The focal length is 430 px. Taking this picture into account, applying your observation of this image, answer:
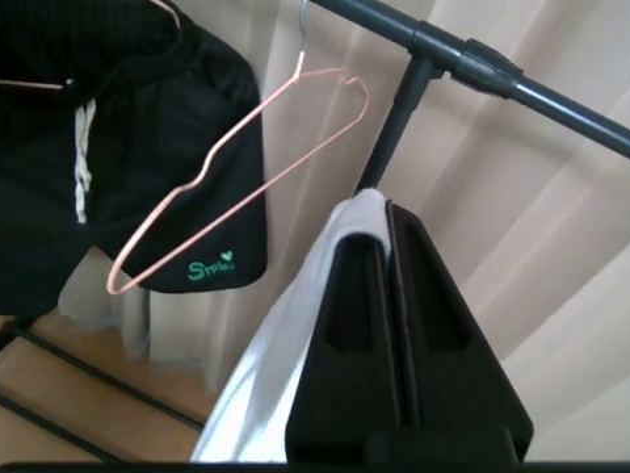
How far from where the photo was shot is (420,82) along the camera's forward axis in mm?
352

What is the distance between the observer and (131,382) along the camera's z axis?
1.271m

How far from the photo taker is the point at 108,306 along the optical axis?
51.68 inches

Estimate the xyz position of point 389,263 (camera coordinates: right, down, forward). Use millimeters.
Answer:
(19, 7, 108)

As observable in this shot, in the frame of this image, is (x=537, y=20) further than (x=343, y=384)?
Yes

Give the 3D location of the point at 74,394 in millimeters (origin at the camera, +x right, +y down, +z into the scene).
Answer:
(-650, 430, 1209)

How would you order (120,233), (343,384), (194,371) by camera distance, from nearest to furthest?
(343,384) < (120,233) < (194,371)

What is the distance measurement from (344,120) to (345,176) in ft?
0.292

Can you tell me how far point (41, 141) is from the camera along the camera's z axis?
53.5 cm

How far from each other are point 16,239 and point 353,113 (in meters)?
0.504

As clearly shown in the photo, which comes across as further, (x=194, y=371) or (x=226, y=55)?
(x=194, y=371)

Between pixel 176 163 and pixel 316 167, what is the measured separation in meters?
0.249

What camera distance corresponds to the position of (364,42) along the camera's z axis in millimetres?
591

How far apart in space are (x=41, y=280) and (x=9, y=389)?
69.7 centimetres

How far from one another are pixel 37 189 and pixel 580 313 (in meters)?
0.809

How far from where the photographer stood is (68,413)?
1.173 meters

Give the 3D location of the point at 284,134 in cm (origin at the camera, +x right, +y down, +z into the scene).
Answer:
(-4.8, -16.5, 70.1)

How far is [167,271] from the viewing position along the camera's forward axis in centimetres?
79.3

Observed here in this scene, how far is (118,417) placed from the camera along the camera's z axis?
119.9 cm

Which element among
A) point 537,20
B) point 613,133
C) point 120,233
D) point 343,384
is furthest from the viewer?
point 120,233

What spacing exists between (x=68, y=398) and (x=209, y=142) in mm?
969

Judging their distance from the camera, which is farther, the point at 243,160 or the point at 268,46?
the point at 243,160

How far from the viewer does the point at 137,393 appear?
124.4cm
